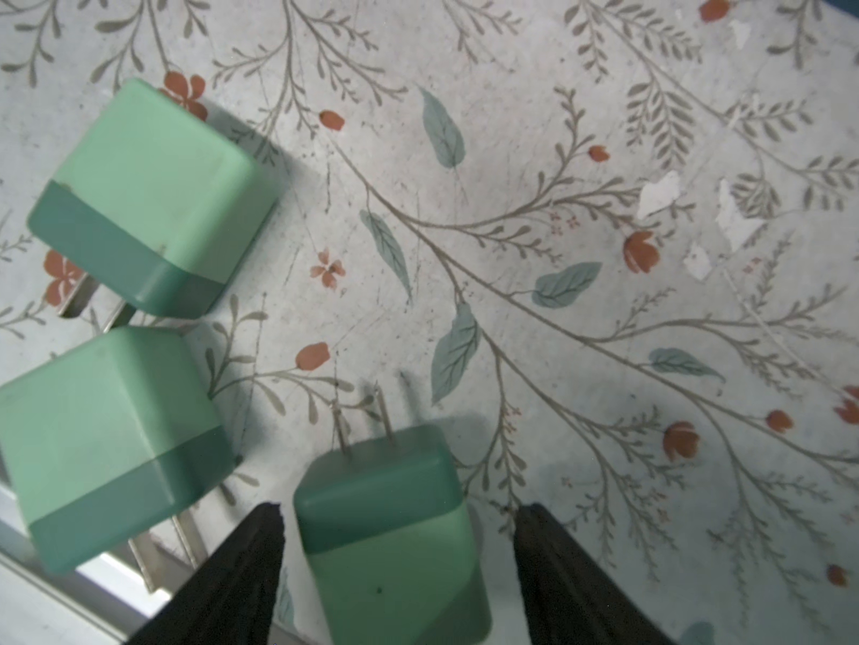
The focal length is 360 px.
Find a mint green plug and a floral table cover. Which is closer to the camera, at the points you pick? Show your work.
Mint green plug: pixel (389, 536), depth ~ 8.5 cm
Floral table cover: pixel (627, 335), depth ~ 11.6 cm
Depths: 8.5 < 11.6
Closer to the camera: mint green plug
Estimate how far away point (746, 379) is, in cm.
11.6
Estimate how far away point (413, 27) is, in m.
0.119
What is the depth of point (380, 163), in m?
0.117
